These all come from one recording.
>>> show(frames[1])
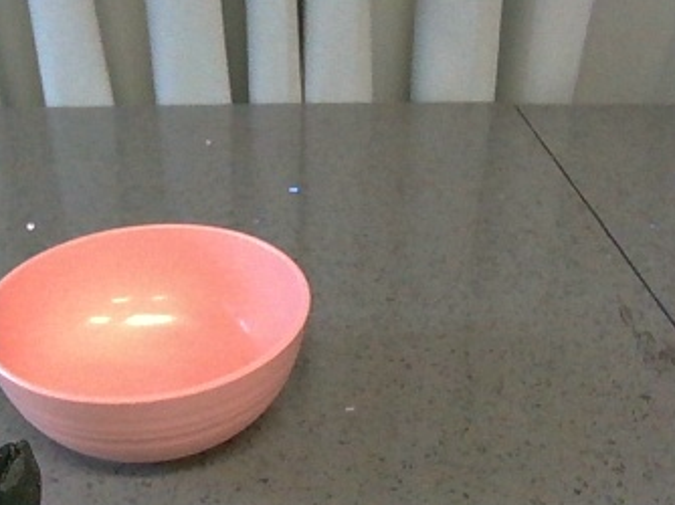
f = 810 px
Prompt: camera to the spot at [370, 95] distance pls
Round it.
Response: Close to 73 centimeters.

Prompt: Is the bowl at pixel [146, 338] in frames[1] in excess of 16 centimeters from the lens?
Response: yes

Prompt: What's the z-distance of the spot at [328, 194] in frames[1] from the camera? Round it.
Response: The depth is 55 centimeters.

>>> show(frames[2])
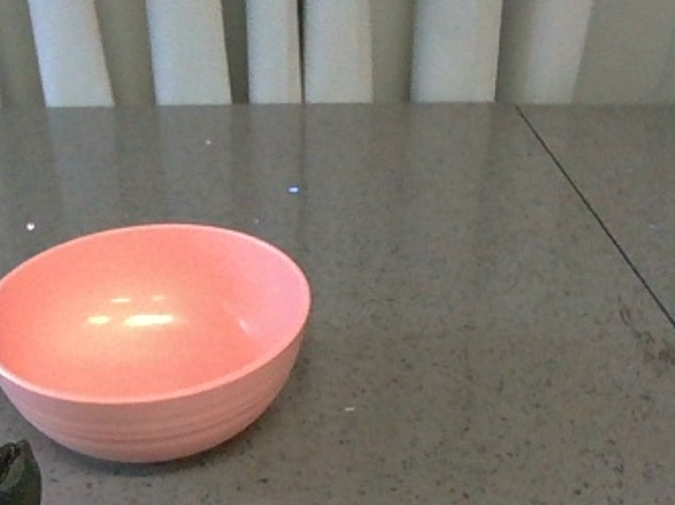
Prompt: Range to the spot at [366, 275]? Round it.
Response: Estimated at 45 centimeters.

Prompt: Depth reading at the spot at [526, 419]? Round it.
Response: The spot at [526, 419] sits about 35 centimeters away.

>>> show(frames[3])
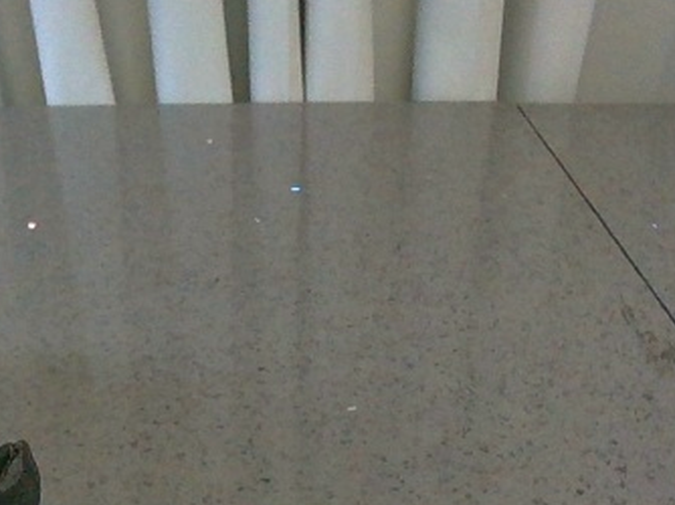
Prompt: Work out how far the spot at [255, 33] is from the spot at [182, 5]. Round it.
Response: It's about 6 centimeters.

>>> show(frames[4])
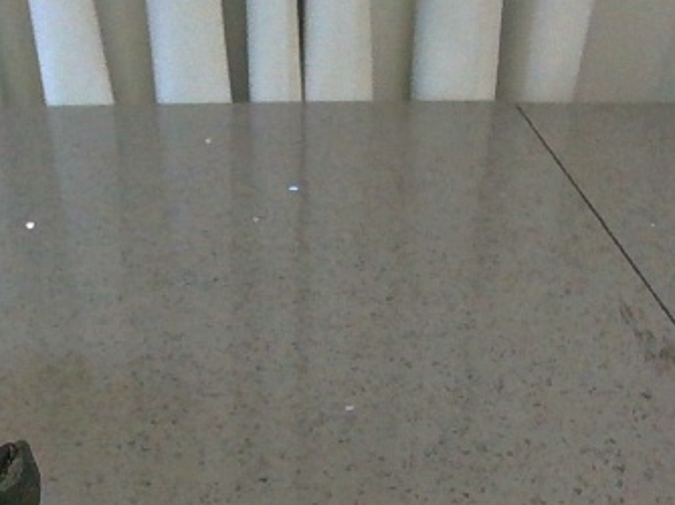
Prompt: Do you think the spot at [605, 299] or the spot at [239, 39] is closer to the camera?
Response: The spot at [605, 299] is the nearer one.

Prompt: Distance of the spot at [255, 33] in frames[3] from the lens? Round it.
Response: About 68 centimeters from the camera.

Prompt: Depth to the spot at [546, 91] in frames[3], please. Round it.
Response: Maybe 74 centimeters.

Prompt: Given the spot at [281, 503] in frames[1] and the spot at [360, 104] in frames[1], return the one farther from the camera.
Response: The spot at [360, 104] in frames[1] is farther.

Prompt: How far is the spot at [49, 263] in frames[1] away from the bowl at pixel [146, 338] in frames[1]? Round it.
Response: Somewhere around 6 centimeters.

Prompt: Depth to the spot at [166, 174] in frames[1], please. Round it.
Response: Estimated at 57 centimeters.

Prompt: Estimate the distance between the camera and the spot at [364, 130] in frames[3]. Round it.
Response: Roughly 66 centimeters.

